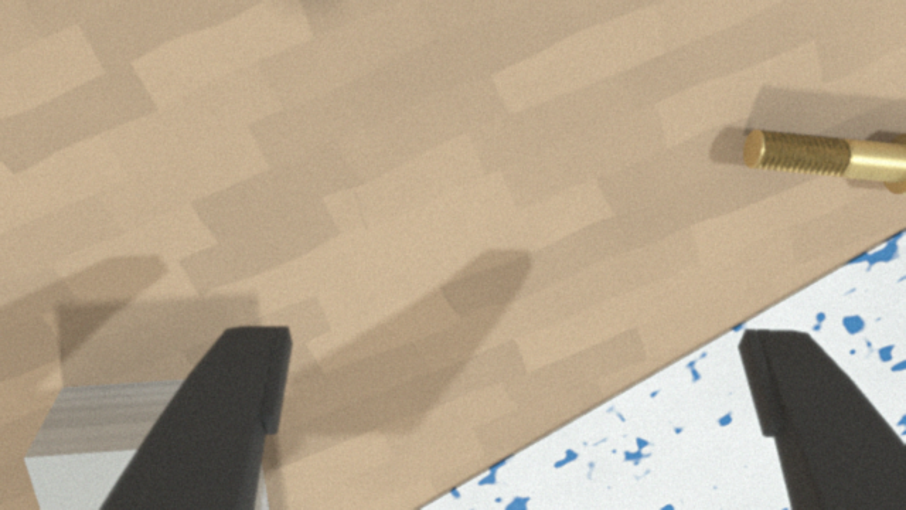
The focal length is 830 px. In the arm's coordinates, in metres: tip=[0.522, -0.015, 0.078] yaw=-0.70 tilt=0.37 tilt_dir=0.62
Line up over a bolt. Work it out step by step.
Bolt: at (828, 156)
Where the gripper would land: (478, 209)
Error right in the picture ≈ 0.067 m
Error up in the picture ≈ 0.013 m
Picture right, in the arm's axes = (cos(yaw), sin(yaw)) = (cos(-0.70), sin(-0.70)) = (0.765, -0.644)
Picture up, in the arm's axes = (-sin(yaw), cos(yaw)) = (0.644, 0.765)
Move = error right × picture right + error up × picture up = 0.067 × (0.765, -0.644) + 0.013 × (0.644, 0.765) = (0.060, -0.033) m
New position = tip + move = (0.522, -0.015) + (0.060, -0.033) = (0.582, -0.048) m
Length of the move = √(0.060² + (-0.033)²) = 0.068 m
Lined up before moving (within 0.02 m)? 0.068 ≥ 0.02, so no
